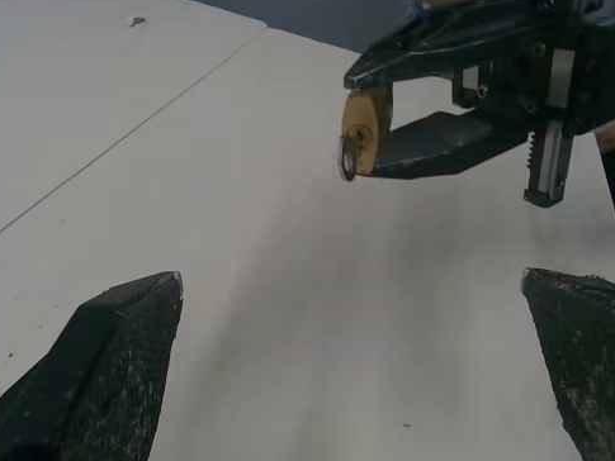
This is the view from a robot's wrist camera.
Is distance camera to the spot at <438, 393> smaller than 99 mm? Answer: No.
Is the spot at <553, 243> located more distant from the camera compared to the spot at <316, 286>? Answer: Yes.
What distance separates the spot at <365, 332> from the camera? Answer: It's 257 mm away.
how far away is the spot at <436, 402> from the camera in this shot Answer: Roughly 233 mm from the viewpoint.
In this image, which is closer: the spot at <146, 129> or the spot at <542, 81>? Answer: The nearer one is the spot at <542, 81>.
